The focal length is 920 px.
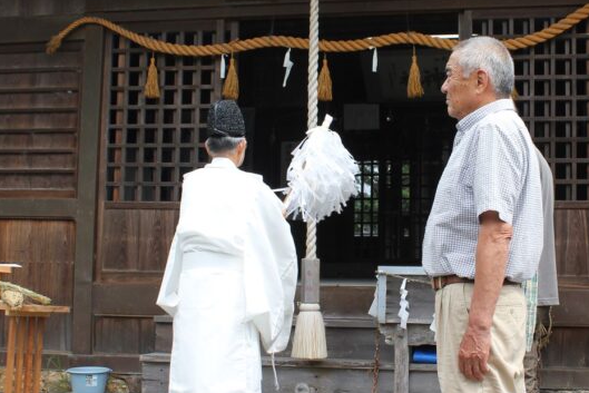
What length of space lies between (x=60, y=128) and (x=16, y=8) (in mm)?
995

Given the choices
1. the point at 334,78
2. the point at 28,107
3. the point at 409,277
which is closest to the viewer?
the point at 409,277

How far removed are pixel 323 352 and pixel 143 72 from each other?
2.61 m

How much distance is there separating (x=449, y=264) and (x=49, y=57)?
4.90 m

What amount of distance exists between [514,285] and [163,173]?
14.7ft

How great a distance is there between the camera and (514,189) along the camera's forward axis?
2809 millimetres

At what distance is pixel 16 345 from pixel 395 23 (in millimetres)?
4348

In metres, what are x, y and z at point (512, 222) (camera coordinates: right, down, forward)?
(0.69, 0.08, 2.86)

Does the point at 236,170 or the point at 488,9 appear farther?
the point at 488,9

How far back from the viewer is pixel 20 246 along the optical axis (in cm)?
701

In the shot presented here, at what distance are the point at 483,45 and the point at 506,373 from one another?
3.52 feet

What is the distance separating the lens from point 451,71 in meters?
3.04

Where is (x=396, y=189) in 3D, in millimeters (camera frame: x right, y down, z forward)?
(1259, -82, 11232)

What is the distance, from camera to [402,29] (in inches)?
326

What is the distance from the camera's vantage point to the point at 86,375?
6.44m

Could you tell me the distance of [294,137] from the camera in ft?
36.4

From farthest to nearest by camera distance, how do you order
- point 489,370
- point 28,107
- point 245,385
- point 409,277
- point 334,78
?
point 334,78
point 28,107
point 409,277
point 245,385
point 489,370

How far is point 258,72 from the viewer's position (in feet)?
35.0

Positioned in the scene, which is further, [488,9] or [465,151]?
[488,9]

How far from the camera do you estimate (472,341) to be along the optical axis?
9.01 ft

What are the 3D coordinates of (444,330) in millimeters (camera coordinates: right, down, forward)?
(476, 424, 2895)

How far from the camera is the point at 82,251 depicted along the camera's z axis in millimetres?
6779
